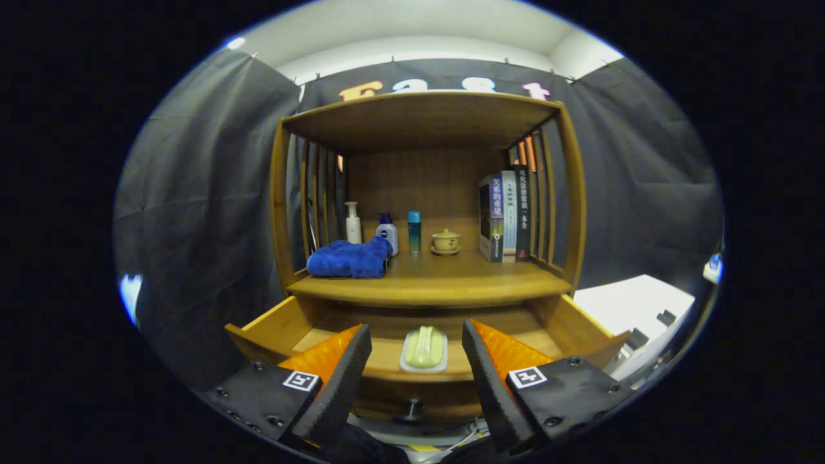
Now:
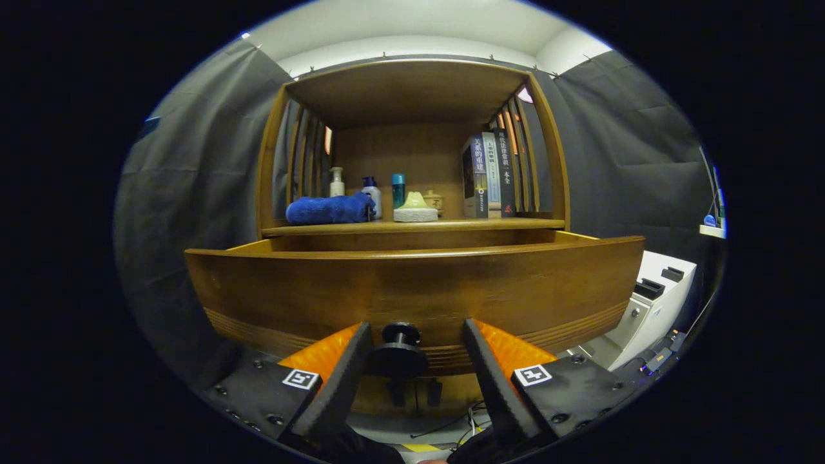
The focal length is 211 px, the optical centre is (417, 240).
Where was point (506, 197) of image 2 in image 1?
[522, 242]
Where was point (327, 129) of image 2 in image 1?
[338, 156]
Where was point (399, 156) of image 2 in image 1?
[414, 182]
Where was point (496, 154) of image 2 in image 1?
[515, 196]
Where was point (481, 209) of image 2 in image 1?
[495, 254]
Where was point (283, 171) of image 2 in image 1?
[297, 188]
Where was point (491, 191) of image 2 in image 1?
[507, 237]
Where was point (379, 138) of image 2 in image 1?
[393, 167]
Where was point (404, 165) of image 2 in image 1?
[420, 197]
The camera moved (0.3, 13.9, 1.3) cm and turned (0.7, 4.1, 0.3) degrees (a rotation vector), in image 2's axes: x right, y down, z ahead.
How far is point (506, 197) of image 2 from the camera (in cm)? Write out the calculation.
Same point in image 1: (522, 242)
Lens distortion: too large to triangulate
Depth ≈ 50.8 cm
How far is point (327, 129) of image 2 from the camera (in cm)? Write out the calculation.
Same point in image 1: (338, 156)
Lens distortion: too large to triangulate
Depth ≈ 59.1 cm
